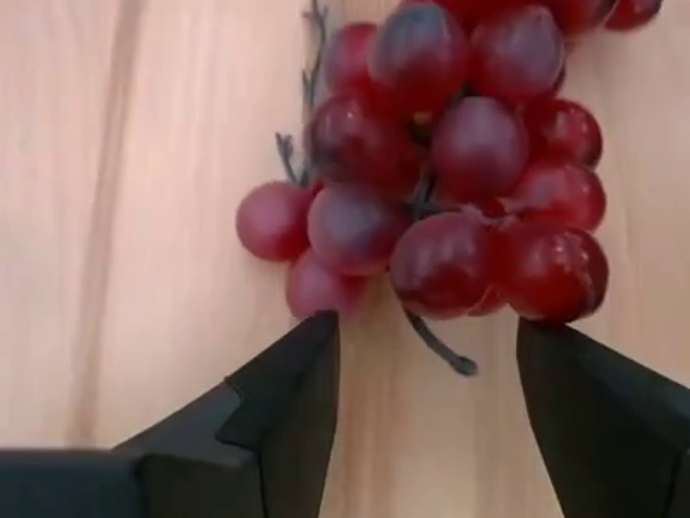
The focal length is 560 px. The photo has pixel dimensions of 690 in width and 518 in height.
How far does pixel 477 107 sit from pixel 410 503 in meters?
0.092

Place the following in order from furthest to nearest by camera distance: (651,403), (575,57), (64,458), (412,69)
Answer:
(575,57)
(412,69)
(651,403)
(64,458)

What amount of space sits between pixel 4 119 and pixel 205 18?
5.4 cm

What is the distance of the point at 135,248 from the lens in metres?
0.132

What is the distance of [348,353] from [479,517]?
0.168 feet

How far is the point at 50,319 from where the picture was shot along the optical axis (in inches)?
5.02

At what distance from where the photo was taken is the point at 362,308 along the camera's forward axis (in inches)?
5.40

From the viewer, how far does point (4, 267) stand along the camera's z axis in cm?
12.8

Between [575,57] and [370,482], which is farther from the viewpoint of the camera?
[575,57]

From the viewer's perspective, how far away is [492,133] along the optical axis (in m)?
0.100

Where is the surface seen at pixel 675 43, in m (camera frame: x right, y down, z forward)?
(0.103, -0.067, 0.165)

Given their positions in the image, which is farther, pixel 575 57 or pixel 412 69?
pixel 575 57

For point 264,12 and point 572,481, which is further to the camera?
point 264,12

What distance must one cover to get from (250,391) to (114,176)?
8.3 cm

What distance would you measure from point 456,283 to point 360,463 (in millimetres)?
61

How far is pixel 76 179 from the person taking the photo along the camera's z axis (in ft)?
0.437

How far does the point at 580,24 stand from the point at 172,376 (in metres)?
0.116

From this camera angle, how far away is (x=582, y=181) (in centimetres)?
10.4

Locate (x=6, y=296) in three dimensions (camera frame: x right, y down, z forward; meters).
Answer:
(-0.075, 0.008, 0.127)

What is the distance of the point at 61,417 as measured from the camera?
0.125 meters

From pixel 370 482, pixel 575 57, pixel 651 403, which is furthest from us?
pixel 575 57

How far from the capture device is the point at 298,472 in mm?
77

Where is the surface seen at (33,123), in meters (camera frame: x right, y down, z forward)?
(-0.073, -0.032, 0.134)
